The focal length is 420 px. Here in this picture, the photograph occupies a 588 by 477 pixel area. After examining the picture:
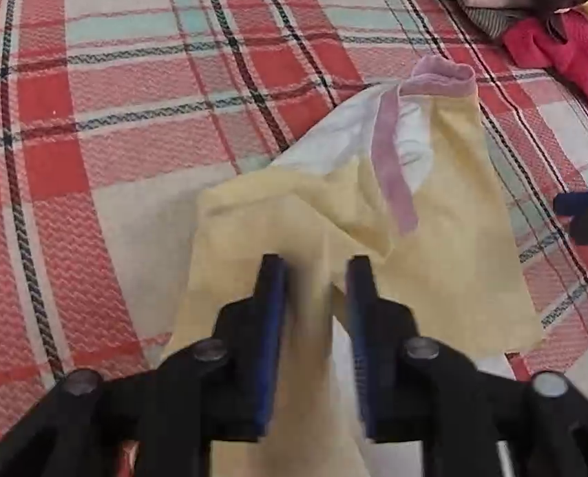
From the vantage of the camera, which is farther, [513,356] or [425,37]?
[425,37]

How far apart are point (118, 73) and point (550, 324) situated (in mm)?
327

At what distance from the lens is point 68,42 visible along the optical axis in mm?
216

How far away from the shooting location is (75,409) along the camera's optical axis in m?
0.071

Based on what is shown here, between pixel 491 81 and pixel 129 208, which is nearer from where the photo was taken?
pixel 129 208

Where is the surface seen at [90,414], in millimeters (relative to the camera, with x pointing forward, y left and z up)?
(71, 39, -35)

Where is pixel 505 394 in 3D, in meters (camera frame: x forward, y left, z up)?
(0.076, -0.042, -0.034)

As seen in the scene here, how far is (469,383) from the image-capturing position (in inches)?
2.96

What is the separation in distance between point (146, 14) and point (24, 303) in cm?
19.8

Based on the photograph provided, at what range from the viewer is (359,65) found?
28.6cm

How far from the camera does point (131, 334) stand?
17.6 cm

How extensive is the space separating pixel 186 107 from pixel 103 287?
110mm

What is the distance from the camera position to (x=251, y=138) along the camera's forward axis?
23.1 centimetres

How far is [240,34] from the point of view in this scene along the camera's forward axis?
26.2 cm

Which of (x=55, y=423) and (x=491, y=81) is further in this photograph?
(x=491, y=81)

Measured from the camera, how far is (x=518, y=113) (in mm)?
338

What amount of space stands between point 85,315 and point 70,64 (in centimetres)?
14.7

